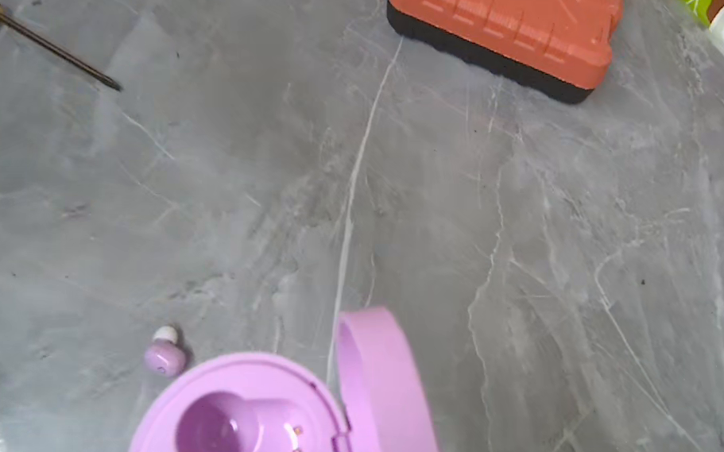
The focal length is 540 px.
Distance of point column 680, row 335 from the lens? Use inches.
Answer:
It's roughly 14.4 in from the lens.
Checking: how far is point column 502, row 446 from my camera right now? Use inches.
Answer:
Approximately 12.7 in.
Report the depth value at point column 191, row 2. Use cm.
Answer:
The depth is 45.2 cm.
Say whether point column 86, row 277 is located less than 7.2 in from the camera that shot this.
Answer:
no
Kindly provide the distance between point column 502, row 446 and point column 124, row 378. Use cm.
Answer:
Around 22.3 cm, point to point.
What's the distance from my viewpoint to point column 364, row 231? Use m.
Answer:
The depth is 0.377 m.
